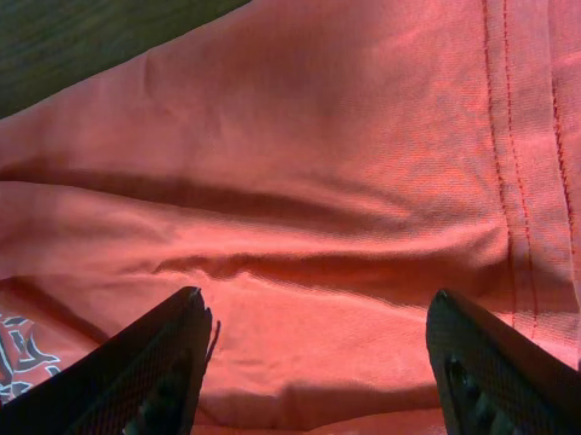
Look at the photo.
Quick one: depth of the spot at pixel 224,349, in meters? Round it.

0.21 m

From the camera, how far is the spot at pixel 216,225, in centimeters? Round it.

19 cm

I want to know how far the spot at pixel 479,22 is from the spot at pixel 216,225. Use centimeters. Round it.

13 cm

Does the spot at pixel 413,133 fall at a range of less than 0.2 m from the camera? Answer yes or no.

yes

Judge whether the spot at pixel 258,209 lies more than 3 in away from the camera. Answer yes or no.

yes

